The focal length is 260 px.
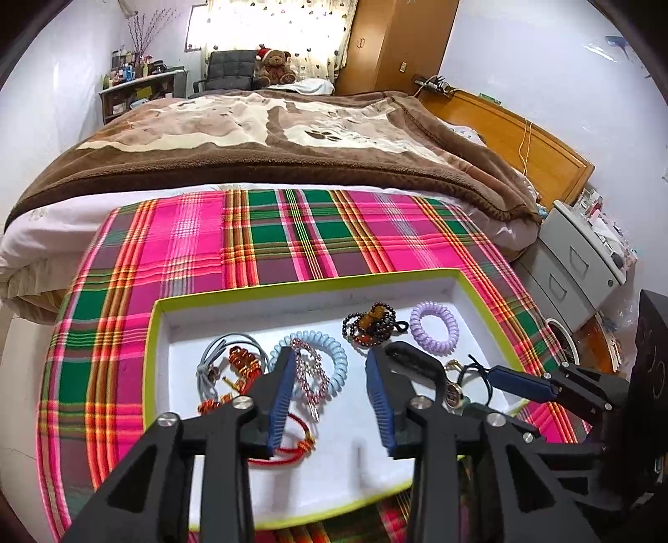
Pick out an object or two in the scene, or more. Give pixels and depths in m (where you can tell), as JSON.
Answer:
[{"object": "box", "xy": [153, 376], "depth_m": 0.127}, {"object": "amber charm", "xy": [241, 359], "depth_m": 0.166}, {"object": "red string bracelet", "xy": [299, 445]}, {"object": "purple coil", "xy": [434, 328], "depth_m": 0.223}, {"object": "dark beads", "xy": [370, 324], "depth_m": 0.196}, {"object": "blue coil", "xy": [338, 361], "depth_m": 0.182}]

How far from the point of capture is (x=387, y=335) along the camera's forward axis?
0.641ft

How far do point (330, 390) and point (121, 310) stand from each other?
0.191 metres

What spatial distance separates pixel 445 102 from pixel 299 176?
168.6 cm

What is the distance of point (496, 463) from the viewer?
0.146ft

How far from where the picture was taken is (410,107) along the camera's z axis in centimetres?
126.7

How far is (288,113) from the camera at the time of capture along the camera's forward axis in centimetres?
91.8

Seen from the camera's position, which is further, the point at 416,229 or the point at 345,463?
the point at 416,229

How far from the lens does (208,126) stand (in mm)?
658

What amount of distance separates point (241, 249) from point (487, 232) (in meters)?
0.683

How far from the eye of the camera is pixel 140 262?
8.27 inches

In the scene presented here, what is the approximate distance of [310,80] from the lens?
1.777 metres

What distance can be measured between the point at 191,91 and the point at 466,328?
2.412 m

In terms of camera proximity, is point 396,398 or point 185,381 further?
point 185,381

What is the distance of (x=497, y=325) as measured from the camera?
0.201 meters

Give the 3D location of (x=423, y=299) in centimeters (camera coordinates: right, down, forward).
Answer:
(9.2, 1.1, 24.1)

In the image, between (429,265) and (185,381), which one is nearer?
(185,381)

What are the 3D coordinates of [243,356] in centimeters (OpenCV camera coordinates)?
(-6.0, 4.7, 16.7)
